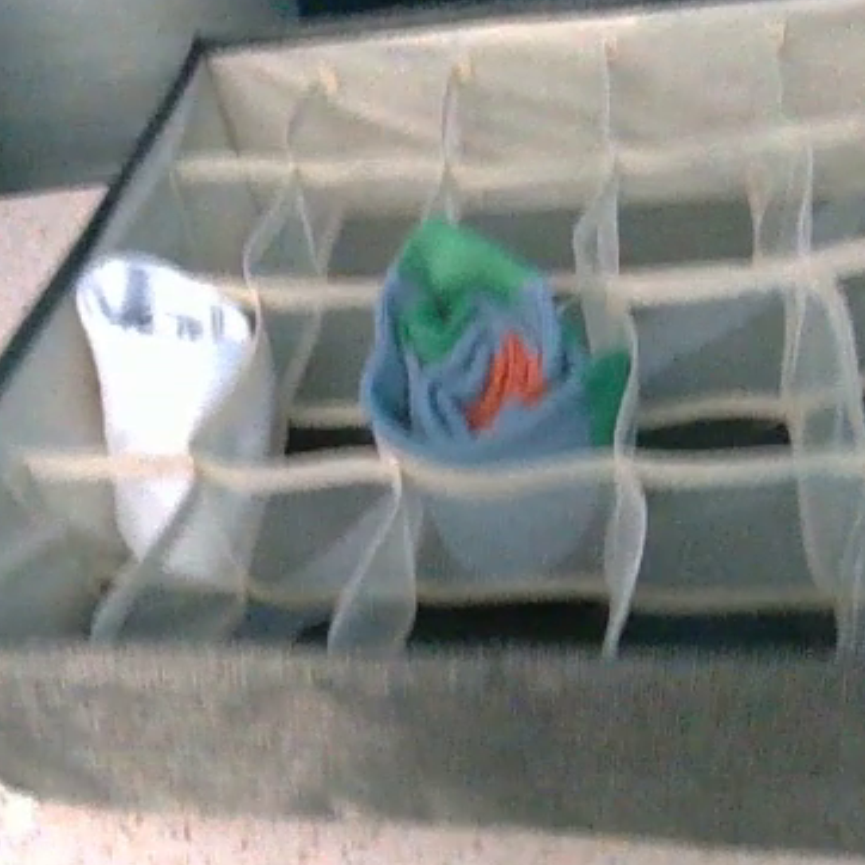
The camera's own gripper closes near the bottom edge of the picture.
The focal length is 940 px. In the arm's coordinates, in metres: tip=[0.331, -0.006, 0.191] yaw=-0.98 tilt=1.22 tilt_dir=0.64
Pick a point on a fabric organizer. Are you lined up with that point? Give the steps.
Fabric organizer: pixel (428, 744)
Spot straight below the gripper: below the image
Gap right in the image ≈ -0.014 m
Gap up in the image ≈ 0.067 m
Image right, in the arm's axes = (cos(yaw), sin(yaw)) = (cos(-0.98), sin(-0.98)) = (0.557, -0.830)
Image up, in the arm's axes = (-sin(yaw), cos(yaw)) = (0.830, 0.557)
Move = gap right × image right + gap up × image up = -0.014 × (0.557, -0.830) + 0.067 × (0.830, 0.557) = (0.048, 0.049) m
Goal = tip + move = (0.331, -0.006) + (0.048, 0.049) = (0.379, 0.043) m
Length of the move = √(0.048² + 0.049²) = 0.069 m
Lined up (within 0.02 m)? 0.069 ≥ 0.02, so no
